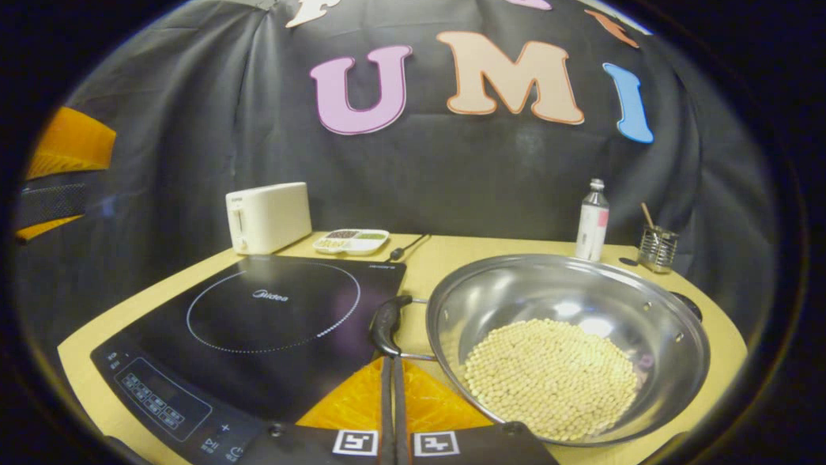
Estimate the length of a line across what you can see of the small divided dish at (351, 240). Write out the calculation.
Real span ~ 16.3 cm
Opposite edges: (314, 242), (386, 242)
Apparent span = 386 - 314 = 72 px
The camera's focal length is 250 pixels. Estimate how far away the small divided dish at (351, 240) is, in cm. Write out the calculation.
Depth = focal length * real span / apparent span = 250 * 16.3 / 72 = 56.6 cm
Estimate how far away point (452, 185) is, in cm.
59.4
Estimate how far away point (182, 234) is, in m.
0.680
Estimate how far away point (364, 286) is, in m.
0.282
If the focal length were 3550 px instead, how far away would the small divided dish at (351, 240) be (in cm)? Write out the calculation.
Depth = focal length * real span / apparent span = 3550 * 16.3 / 72 = 803.7 cm
